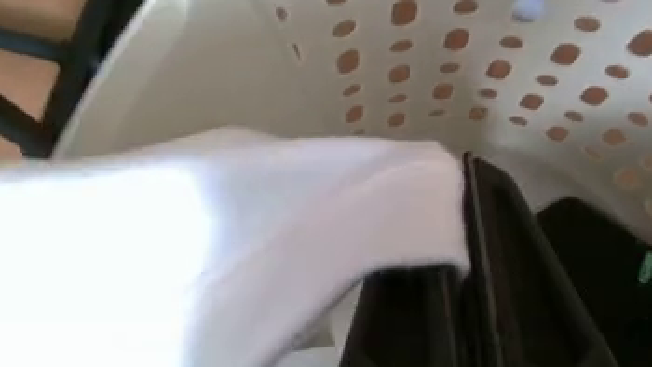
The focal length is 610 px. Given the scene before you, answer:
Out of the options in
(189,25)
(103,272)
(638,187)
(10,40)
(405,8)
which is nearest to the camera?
(103,272)

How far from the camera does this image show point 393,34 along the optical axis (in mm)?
347

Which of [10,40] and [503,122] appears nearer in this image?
[503,122]

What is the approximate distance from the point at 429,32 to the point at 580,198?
0.680 feet

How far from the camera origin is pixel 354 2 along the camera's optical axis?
31.4 cm

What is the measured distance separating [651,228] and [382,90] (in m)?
0.23

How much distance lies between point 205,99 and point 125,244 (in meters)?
0.15

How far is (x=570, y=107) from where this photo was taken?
40.1 centimetres

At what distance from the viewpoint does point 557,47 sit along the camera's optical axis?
35.6cm

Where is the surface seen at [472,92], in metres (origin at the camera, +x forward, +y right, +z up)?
(0.415, 0.102, 0.063)

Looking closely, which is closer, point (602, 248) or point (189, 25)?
point (189, 25)

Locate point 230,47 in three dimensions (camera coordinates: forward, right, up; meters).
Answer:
(0.289, -0.043, 0.062)

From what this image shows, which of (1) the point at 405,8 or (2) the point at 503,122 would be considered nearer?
(1) the point at 405,8

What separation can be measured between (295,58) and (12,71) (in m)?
0.36

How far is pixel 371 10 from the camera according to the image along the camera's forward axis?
1.060ft

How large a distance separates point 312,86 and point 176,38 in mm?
121

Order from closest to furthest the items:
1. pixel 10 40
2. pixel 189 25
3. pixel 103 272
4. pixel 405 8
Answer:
pixel 103 272 → pixel 189 25 → pixel 405 8 → pixel 10 40

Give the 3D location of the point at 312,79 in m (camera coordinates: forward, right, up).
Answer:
(0.358, -0.007, 0.060)

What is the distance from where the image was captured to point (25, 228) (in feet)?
0.51

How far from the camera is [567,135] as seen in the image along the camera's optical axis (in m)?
0.43

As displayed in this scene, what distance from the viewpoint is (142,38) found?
249 mm

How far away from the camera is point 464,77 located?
398 millimetres
